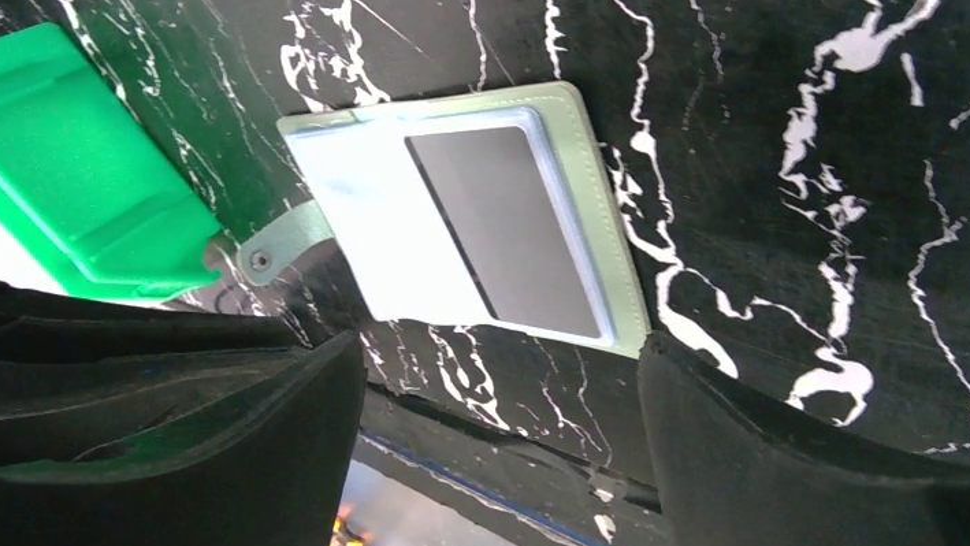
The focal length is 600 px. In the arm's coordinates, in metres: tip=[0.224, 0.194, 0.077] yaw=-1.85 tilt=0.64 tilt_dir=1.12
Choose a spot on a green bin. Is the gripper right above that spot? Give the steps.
Green bin: pixel (36, 137)
Going straight down, the gripper lands at: (589, 218)
Error right in the picture ≈ -0.307 m
Error up in the picture ≈ -0.056 m (measured parallel to the ground, though from here the point appears above the landing spot)
Picture right, in the arm's axes = (cos(yaw), sin(yaw)) = (cos(-1.85), sin(-1.85)) = (-0.276, -0.961)
Picture up, in the arm's axes = (-sin(yaw), cos(yaw)) = (0.961, -0.276)
Move = error right * picture right + error up * picture up = -0.307 * (-0.276, -0.961) + (-0.056) * (0.961, -0.276) = (0.031, 0.310) m
New position = tip + move = (0.224, 0.194) + (0.031, 0.310) = (0.255, 0.504) m
Length of the move = sqrt(0.031^2 + 0.310^2) = 0.312 m
Lined up (within 0.02 m)? 0.312 >= 0.02, so no
